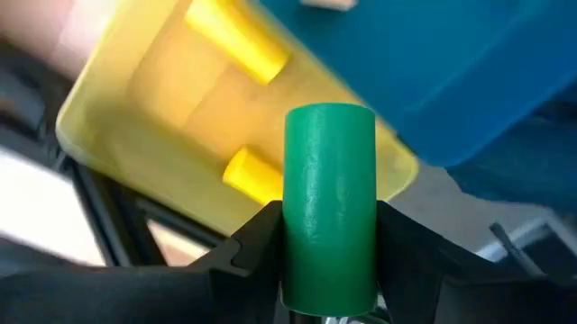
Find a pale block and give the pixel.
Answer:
(326,4)

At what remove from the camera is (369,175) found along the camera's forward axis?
0.287 ft

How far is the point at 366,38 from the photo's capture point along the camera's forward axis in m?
0.203

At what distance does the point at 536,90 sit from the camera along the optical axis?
0.171 m

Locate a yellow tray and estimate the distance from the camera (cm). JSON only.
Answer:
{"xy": [117, 135], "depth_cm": 19.4}

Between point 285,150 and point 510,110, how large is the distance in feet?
0.533

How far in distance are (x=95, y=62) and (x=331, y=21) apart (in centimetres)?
14.2

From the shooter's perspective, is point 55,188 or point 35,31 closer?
point 35,31

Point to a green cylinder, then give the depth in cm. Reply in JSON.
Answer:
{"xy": [329, 202], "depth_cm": 8.3}

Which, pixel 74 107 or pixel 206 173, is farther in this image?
pixel 206 173

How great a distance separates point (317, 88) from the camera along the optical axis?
0.222m

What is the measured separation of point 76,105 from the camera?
155 mm

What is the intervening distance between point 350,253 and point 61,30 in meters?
0.229

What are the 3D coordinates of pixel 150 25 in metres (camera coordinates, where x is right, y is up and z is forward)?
(-0.087, 0.086, 0.179)

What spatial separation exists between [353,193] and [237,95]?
16.1cm

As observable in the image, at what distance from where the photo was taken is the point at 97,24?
19.0 centimetres

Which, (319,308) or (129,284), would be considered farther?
(319,308)

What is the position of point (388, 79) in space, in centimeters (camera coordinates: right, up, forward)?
(7.3, 6.5, 22.0)

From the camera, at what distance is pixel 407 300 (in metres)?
0.073

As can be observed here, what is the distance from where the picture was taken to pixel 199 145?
0.240 metres
